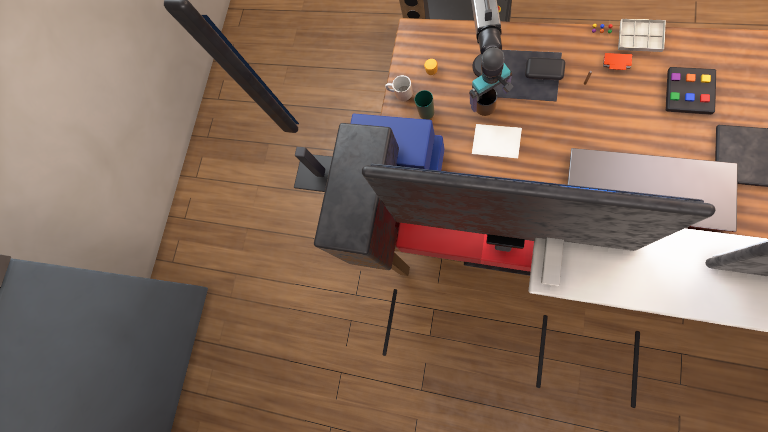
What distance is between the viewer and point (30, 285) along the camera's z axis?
159.6cm

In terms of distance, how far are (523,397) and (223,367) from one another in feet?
5.414

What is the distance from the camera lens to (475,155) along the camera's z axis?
5.813ft

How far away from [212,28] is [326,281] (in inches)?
67.63

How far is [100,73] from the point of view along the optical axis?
222.7 centimetres

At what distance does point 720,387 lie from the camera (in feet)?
6.754

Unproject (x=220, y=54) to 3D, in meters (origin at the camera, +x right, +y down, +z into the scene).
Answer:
(-0.403, -0.398, 1.088)

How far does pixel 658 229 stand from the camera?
1047 millimetres

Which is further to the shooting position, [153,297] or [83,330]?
[153,297]

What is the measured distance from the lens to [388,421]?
229.6cm

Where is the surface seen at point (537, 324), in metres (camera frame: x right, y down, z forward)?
(0.790, 0.558, 2.272)

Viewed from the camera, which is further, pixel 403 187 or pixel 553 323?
pixel 553 323

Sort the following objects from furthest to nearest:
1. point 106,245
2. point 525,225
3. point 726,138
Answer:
point 106,245, point 726,138, point 525,225

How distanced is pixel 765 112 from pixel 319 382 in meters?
2.307

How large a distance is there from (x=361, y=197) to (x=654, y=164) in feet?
3.533

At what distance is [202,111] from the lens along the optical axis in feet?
9.781

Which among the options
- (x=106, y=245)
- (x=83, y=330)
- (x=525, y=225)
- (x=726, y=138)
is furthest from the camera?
(x=106, y=245)

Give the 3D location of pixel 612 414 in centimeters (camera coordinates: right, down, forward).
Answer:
(109.5, 95.1, 211.4)

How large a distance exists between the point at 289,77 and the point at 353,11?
61.6cm

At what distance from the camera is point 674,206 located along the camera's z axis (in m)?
0.904

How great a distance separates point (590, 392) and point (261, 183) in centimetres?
215.9

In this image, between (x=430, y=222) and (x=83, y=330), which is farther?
(x=83, y=330)

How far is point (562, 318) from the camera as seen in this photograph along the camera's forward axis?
88.82 inches
